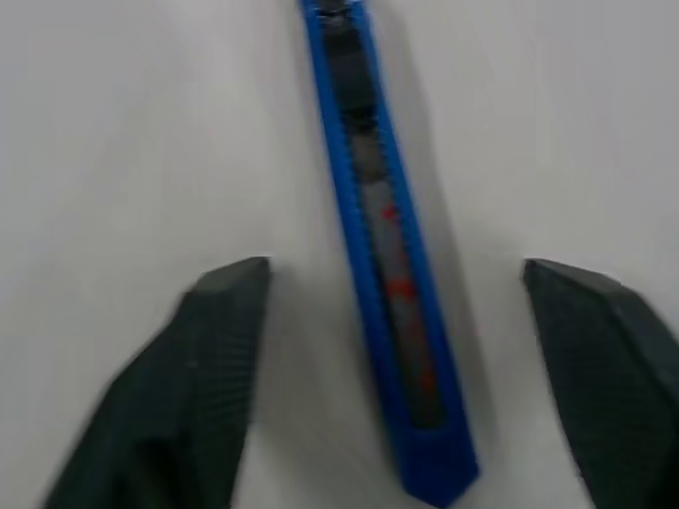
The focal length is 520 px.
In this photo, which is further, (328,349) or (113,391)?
(328,349)

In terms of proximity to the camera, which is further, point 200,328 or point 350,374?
point 350,374

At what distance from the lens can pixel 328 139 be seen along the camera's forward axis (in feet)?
0.37

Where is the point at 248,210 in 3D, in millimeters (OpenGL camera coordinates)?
(-20, 10, -115)

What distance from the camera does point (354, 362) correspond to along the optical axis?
10.4cm

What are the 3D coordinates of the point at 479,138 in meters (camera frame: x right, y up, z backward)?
(0.032, 0.027, -0.117)

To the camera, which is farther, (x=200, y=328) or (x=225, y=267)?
(x=225, y=267)

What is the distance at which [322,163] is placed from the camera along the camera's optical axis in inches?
4.62

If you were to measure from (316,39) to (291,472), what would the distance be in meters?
0.09

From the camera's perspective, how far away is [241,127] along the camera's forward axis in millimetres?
122

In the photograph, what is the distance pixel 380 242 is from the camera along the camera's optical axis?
0.352 ft

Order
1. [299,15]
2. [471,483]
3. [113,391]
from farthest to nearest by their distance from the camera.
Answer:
[299,15] > [471,483] > [113,391]

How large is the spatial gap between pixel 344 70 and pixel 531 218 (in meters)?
0.05

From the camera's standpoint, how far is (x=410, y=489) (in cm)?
9.6

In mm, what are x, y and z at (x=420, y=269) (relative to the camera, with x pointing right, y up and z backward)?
(16, -3, -105)

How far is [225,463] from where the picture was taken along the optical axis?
0.261 ft

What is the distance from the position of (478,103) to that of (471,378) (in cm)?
6.3

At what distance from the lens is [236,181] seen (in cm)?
11.8

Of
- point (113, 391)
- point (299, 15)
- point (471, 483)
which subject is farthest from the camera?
point (299, 15)

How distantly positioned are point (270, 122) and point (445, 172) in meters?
0.04

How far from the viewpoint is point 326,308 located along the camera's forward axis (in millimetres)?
107

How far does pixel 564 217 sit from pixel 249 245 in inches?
2.68
